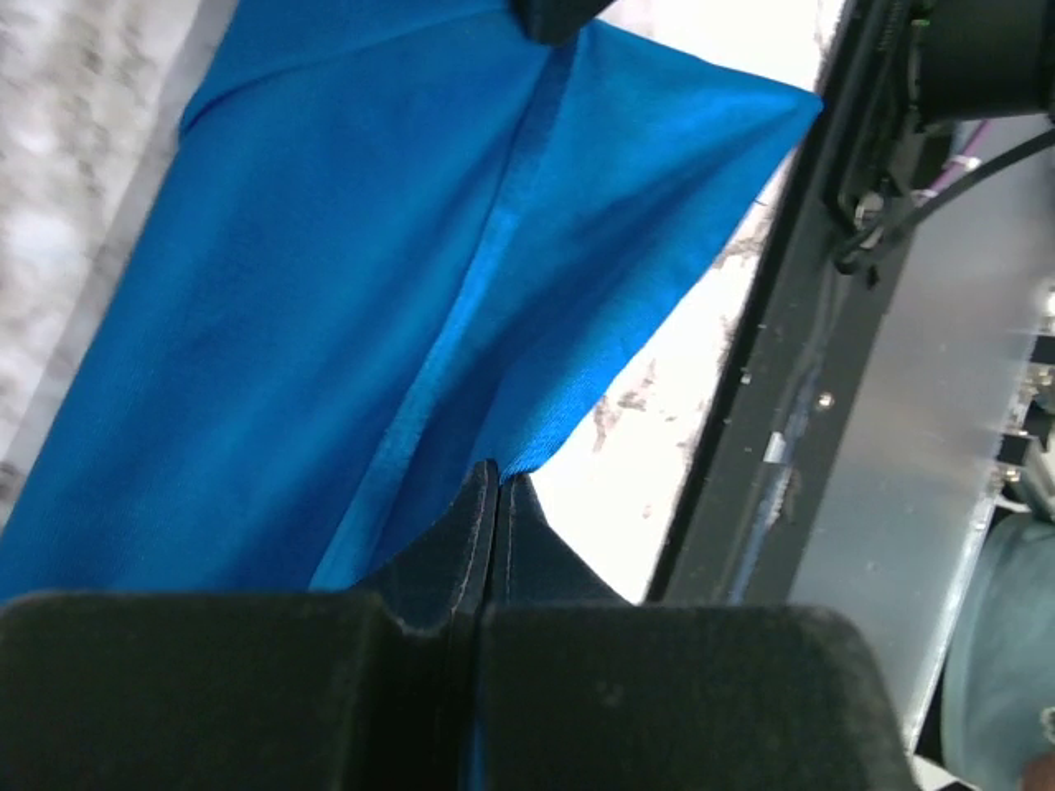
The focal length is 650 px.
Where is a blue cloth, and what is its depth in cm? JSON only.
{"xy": [426, 221], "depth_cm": 16.7}
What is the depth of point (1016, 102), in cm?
29.7
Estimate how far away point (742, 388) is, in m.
0.302
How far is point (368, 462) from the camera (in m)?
0.171
